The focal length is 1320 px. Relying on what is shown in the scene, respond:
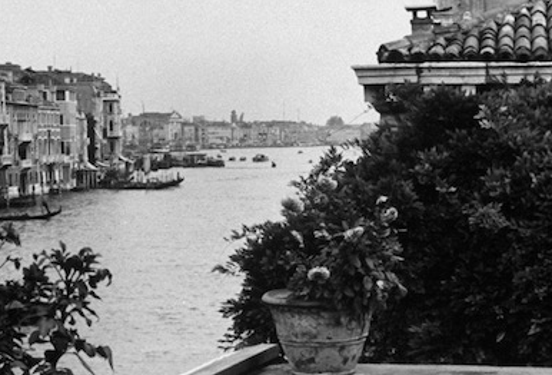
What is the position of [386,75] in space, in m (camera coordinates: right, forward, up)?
(1.36, 16.33, 1.37)

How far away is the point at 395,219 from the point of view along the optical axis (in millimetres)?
11733

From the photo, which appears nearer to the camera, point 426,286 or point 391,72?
point 426,286

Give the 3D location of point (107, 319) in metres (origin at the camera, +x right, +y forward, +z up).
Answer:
(-6.53, 51.32, -5.14)

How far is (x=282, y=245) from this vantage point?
12.6m

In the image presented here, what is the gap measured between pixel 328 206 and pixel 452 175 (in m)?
1.52

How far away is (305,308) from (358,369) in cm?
100

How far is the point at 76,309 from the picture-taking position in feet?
17.0

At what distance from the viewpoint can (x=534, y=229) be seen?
11.9 m

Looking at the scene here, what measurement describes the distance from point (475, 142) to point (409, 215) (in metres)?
0.93

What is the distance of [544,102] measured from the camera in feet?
42.4

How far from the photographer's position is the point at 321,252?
1079 centimetres

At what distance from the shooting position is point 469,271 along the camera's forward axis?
489 inches

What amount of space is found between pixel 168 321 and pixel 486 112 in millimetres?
38515

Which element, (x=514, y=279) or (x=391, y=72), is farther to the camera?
(x=391, y=72)

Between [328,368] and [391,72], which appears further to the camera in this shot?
[391,72]

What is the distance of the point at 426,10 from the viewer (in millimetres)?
22238

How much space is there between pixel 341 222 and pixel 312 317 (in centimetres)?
86

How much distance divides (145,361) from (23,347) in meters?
36.4

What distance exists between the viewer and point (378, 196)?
12.5m

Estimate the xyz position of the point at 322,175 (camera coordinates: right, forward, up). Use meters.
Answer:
(0.45, 12.95, 0.12)
